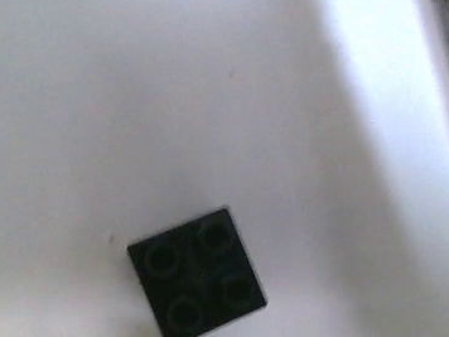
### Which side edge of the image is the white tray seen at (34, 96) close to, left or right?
left

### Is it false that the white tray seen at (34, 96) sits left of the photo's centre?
no

